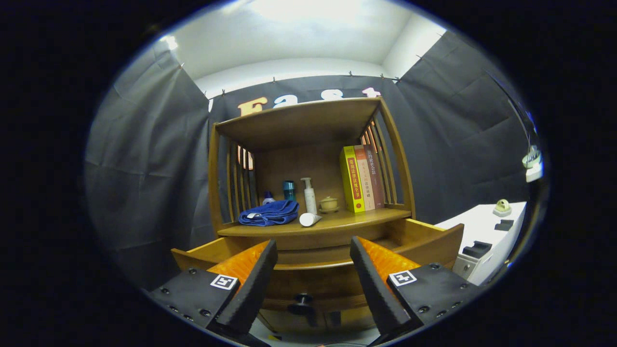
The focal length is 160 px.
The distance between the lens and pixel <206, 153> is 106.7 cm.
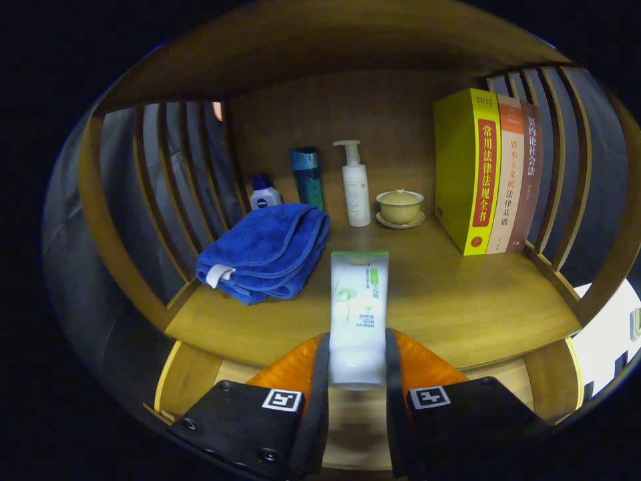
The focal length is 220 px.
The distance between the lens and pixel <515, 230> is 23.1 cm.
